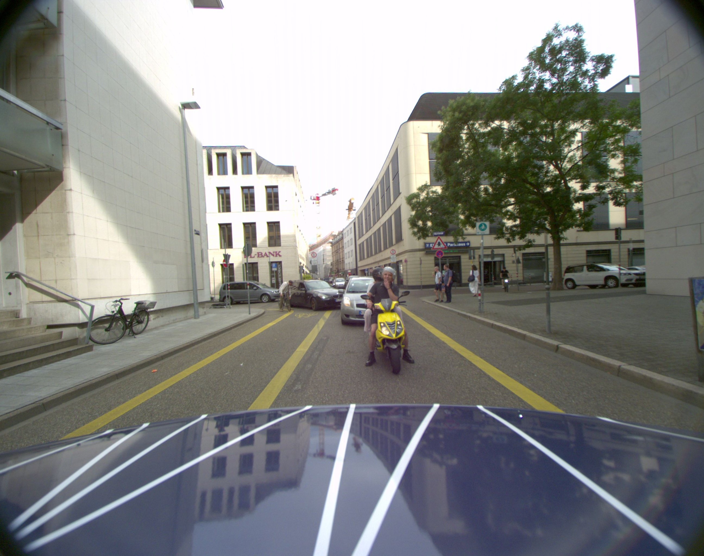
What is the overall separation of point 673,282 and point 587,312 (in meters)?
4.11

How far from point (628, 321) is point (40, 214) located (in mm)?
14043

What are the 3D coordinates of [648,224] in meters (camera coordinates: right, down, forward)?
(10.96, -2.08, 9.17)

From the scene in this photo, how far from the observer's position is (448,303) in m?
11.5

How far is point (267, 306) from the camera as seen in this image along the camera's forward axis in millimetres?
16225

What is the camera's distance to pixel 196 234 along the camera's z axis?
10.7m

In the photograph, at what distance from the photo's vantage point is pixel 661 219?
28.8 feet

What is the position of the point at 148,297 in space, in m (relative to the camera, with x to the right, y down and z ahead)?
(-6.49, 0.53, 7.82)

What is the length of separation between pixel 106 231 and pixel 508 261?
1228 inches

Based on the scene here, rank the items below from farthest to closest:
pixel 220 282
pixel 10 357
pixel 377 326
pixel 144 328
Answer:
pixel 220 282, pixel 144 328, pixel 10 357, pixel 377 326

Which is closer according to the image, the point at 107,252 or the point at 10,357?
the point at 10,357

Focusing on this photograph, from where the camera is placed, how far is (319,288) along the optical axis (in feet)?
44.2

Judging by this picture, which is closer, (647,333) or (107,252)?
(647,333)

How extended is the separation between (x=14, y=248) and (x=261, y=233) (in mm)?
20115

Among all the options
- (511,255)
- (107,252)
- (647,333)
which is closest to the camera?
(647,333)

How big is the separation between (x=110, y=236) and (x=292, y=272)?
18776 millimetres

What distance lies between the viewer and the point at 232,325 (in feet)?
30.4

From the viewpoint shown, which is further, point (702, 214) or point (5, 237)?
point (702, 214)

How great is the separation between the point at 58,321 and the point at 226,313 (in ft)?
22.6

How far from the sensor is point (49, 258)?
556 cm

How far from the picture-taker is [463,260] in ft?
87.5

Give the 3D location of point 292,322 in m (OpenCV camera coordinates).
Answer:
(-2.34, 1.62, 9.52)

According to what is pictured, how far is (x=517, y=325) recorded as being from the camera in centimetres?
677
